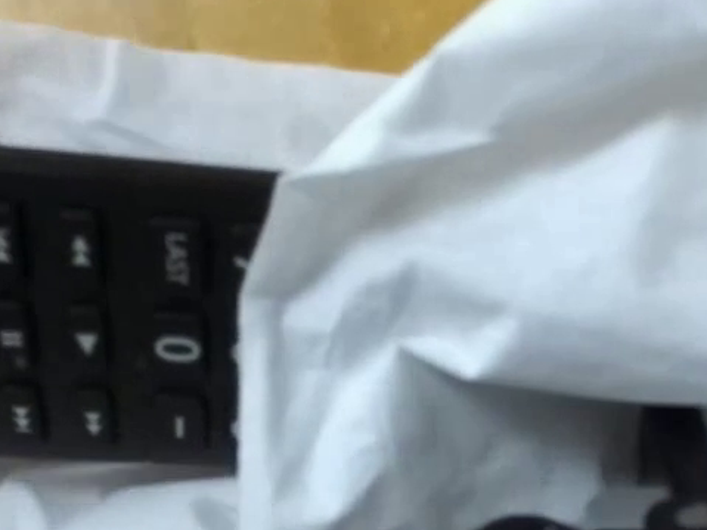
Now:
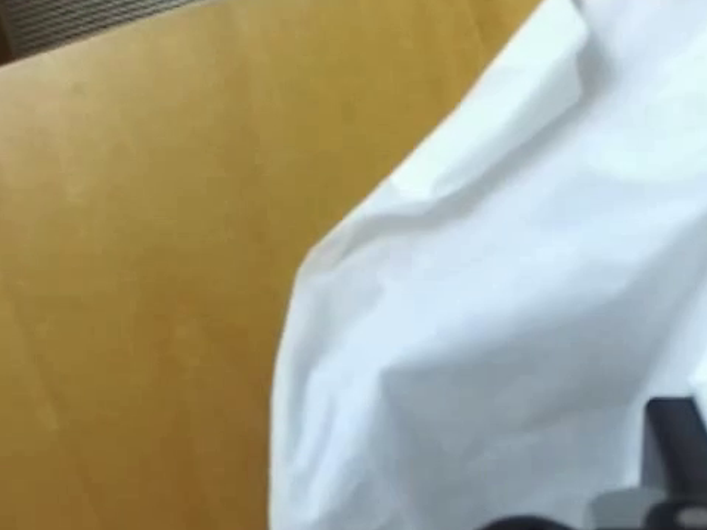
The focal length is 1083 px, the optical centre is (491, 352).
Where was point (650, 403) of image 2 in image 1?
moved
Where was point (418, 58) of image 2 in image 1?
out of view
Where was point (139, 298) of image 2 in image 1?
out of view
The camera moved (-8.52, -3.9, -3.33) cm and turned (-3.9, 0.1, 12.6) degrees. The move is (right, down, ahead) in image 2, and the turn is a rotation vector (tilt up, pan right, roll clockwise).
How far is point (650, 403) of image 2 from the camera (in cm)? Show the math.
Same point in image 1: it moved, so can't triangulate
Depth ≈ 16.4 cm
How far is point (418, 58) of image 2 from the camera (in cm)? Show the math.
Same point in image 1: out of view, so can't triangulate
Depth ≈ 20.3 cm
